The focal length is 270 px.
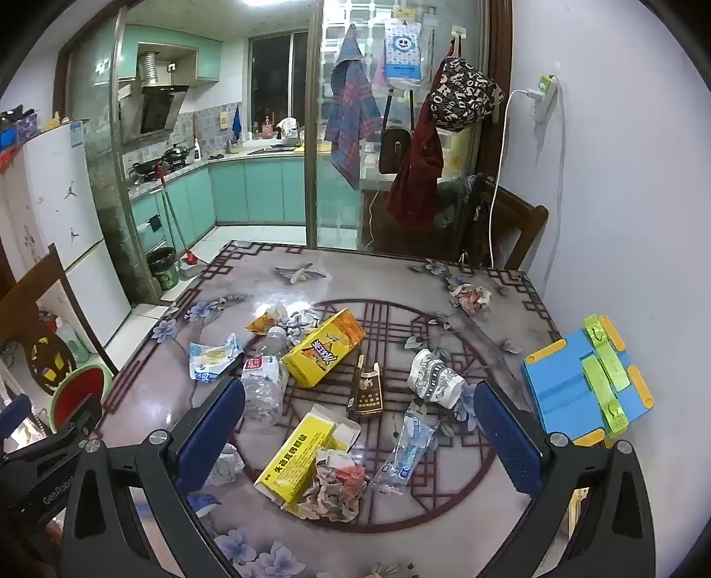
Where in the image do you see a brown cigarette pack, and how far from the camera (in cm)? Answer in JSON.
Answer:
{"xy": [367, 394], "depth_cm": 36.7}

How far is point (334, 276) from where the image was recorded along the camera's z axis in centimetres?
63.9

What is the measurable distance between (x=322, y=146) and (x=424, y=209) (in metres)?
0.502

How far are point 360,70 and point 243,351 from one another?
103.0cm

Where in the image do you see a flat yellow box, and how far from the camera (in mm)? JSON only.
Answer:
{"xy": [300, 458], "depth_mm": 258}

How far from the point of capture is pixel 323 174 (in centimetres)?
109.6

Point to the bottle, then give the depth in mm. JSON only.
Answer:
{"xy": [265, 383], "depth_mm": 332}

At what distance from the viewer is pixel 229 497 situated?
9.68 inches

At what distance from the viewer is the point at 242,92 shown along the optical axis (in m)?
2.257

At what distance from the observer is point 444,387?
1.167 feet

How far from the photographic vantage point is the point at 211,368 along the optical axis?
39.2cm

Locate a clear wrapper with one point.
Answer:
[409,445]

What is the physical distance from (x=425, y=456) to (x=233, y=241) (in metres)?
0.752

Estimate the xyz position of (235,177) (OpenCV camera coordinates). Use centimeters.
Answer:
(-121.7, -126.2, 240.2)

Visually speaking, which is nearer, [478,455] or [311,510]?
[311,510]

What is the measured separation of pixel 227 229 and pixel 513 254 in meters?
2.753

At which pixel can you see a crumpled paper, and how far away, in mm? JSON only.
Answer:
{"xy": [471, 299], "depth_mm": 531}

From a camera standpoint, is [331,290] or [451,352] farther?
[331,290]

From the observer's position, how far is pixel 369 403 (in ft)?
1.171

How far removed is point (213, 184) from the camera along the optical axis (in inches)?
96.25

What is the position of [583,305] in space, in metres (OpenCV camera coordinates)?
(0.494, 0.009, 0.440)

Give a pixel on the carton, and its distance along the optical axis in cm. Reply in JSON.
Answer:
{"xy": [322, 354], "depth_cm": 39.2}

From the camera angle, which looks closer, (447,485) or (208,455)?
(208,455)
